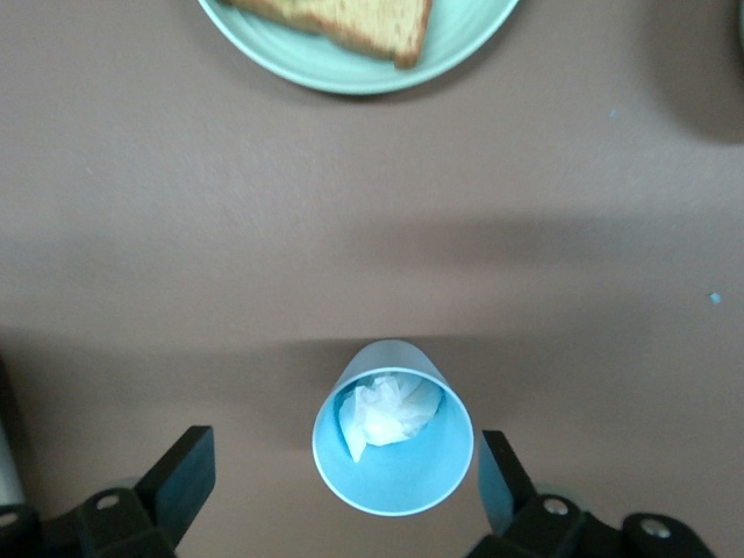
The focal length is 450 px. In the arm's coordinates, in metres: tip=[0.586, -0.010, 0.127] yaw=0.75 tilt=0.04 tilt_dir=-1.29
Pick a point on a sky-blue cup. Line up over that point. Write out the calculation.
Sky-blue cup: at (403, 477)
Going straight down, the gripper lands at: (360, 374)
Offset right in the picture ≈ 0.024 m
Offset up in the picture ≈ -0.052 m
Picture right, in the arm's axes = (cos(yaw), sin(yaw)) = (cos(0.75), sin(0.75)) = (0.732, 0.682)
Picture up, in the arm's axes = (-sin(yaw), cos(yaw)) = (-0.682, 0.732)
Move = offset right × picture right + offset up × picture up = 0.024 × (0.732, 0.682) + (-0.052) × (-0.682, 0.732) = (0.053, -0.022) m
Target = tip + move = (0.586, -0.010) + (0.053, -0.022) = (0.639, -0.032) m
Distance to move = √(0.053² + (-0.022)²) = 0.057 m
Lined up before the move (within 0.02 m)? 0.057 ≥ 0.02, so no
